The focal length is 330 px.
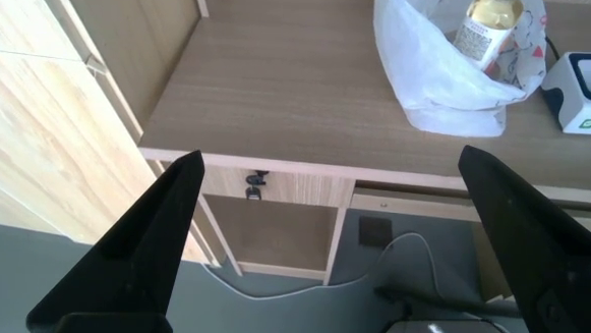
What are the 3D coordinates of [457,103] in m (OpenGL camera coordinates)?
(0.205, 0.079, -0.429)

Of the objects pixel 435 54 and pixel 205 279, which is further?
pixel 205 279

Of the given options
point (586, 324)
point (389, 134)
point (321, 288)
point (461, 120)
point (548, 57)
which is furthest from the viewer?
point (321, 288)

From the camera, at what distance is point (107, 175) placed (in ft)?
2.134

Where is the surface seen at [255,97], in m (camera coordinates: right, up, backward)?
(-0.064, 0.108, -0.540)

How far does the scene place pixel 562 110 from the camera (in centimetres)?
50.1

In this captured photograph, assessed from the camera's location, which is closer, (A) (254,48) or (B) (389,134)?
(B) (389,134)

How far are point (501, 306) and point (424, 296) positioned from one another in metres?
0.234

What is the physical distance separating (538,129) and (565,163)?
0.064 metres

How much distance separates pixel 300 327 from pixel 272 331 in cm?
8.5

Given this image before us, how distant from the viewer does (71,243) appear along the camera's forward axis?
1.175 m

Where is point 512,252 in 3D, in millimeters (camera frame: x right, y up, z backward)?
(62, -25, -96)

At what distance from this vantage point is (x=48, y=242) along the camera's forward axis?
1177mm

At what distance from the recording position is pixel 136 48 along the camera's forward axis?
501mm

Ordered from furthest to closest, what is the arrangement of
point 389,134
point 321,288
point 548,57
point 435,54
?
point 321,288
point 548,57
point 389,134
point 435,54

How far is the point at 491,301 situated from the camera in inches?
39.98

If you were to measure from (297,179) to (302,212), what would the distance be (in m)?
0.564

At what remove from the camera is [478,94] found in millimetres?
413

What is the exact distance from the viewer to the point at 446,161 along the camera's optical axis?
470 millimetres

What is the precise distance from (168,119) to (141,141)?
5.0cm

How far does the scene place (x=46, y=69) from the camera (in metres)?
0.438

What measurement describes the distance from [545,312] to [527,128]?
52.2 cm
